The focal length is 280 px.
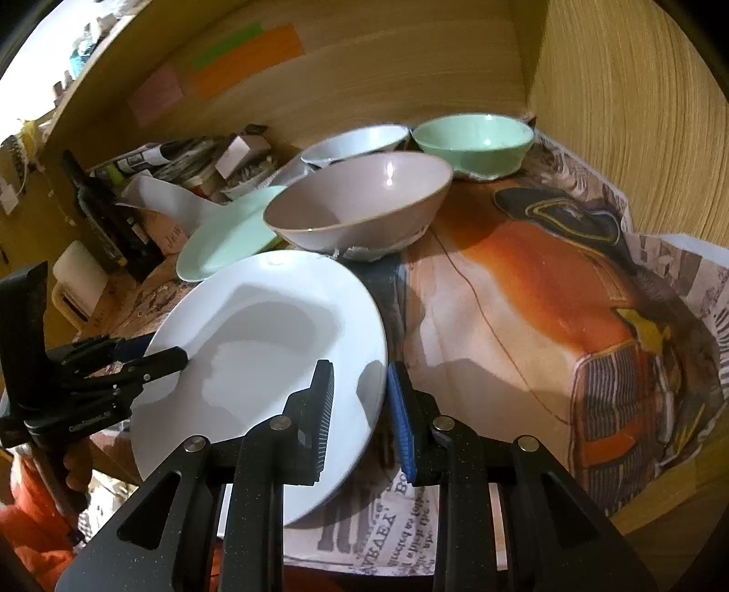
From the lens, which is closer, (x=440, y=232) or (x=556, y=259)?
(x=556, y=259)

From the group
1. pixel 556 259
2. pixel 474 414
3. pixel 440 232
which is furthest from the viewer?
pixel 440 232

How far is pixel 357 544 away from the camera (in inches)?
3.72

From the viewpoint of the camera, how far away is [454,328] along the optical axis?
0.501ft

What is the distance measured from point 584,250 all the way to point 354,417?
20.2 centimetres

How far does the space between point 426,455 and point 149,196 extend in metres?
0.50

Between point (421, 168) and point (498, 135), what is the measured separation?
6.45 inches

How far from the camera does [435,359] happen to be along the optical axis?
144 mm

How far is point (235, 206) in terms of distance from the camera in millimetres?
384

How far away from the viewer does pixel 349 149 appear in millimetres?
377

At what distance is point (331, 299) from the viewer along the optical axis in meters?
0.17

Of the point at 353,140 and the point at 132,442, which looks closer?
the point at 132,442

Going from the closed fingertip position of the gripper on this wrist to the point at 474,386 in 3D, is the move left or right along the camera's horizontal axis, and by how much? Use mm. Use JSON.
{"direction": "right", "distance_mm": 59}

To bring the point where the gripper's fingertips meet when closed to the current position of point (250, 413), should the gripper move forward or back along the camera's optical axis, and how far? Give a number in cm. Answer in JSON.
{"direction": "forward", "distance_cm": 2.5}

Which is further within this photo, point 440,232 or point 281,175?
point 281,175

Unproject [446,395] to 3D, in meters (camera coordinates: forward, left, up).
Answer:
(0.130, -0.045, -0.046)

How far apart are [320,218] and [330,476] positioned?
0.23 m

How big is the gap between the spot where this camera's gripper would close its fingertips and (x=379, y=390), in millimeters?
16

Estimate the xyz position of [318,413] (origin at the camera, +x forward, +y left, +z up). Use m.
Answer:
(0.083, 0.012, -0.035)

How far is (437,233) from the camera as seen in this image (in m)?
0.22

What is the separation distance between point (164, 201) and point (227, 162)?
120 mm

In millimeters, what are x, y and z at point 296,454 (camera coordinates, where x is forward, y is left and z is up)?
(68, 16, -42)

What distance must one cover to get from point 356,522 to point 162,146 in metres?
0.50

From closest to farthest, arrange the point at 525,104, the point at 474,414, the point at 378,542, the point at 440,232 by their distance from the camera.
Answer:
the point at 378,542 < the point at 474,414 < the point at 440,232 < the point at 525,104

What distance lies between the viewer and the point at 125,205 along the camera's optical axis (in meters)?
0.31

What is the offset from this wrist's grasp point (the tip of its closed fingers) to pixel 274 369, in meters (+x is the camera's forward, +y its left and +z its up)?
(0.038, 0.052, -0.005)

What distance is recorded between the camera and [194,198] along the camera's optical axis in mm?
380
